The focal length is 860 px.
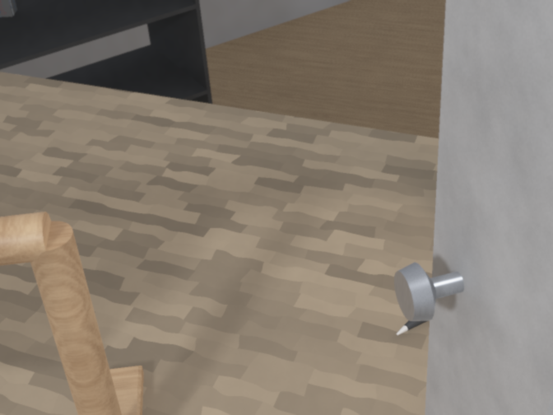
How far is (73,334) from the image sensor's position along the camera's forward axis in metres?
0.451

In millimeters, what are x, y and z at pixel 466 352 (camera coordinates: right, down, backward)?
(92, 70, -419)

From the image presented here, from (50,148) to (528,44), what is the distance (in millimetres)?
641

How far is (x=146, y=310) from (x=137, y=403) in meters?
0.103

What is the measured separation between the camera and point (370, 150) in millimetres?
814

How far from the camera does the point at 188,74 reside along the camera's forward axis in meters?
2.067

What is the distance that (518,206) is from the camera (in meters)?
0.331

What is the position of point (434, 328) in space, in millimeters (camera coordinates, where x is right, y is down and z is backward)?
(83, 64, -457)

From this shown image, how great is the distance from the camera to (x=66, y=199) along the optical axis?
784mm

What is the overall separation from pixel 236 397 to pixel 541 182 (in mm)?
329

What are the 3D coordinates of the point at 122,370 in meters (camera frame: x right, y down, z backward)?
(-0.106, 0.113, -0.593)

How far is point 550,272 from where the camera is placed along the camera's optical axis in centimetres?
31.8

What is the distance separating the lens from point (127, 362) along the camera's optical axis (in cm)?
61.5

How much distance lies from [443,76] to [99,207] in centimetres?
46.4

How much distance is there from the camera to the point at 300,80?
2915mm

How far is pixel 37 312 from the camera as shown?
0.664 m
